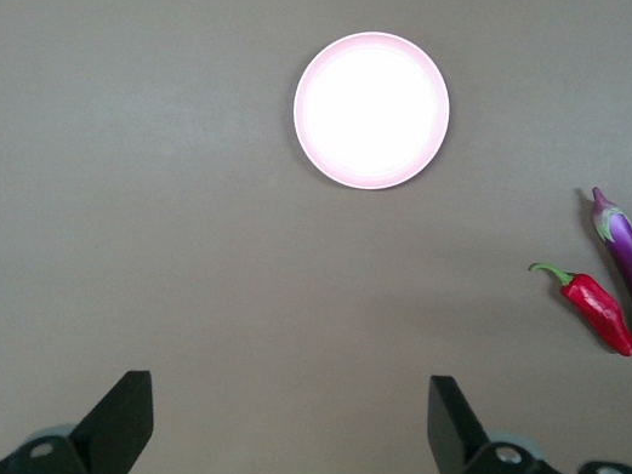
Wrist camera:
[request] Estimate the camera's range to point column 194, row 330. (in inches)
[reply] 26.4 inches
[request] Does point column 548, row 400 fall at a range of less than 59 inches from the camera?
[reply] yes
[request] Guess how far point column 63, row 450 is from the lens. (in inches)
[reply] 4.2 inches
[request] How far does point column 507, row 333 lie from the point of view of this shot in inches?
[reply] 25.7 inches
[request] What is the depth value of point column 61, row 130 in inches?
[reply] 25.3 inches
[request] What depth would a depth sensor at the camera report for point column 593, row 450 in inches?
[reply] 26.3 inches
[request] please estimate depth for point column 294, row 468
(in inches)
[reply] 27.2 inches
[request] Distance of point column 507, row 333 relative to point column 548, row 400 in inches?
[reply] 4.5 inches
